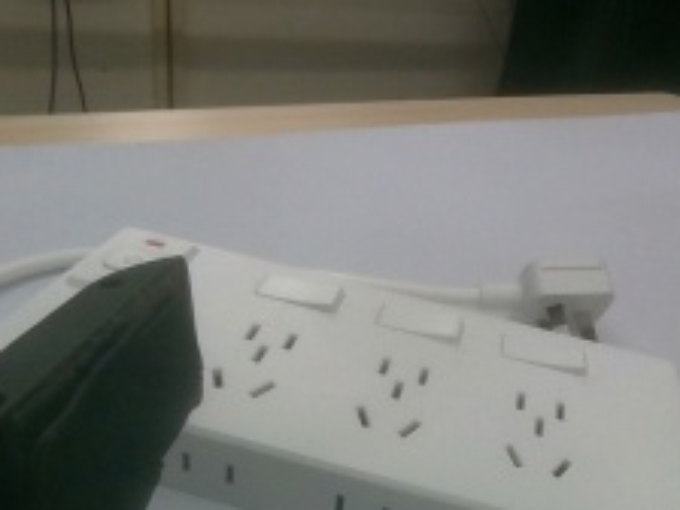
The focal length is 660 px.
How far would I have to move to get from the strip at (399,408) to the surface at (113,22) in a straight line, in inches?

It comes to 52.6 in.

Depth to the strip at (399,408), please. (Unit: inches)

7.7 in or so.

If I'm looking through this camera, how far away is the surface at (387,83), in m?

It's 1.686 m away.

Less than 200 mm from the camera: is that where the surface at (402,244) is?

No.

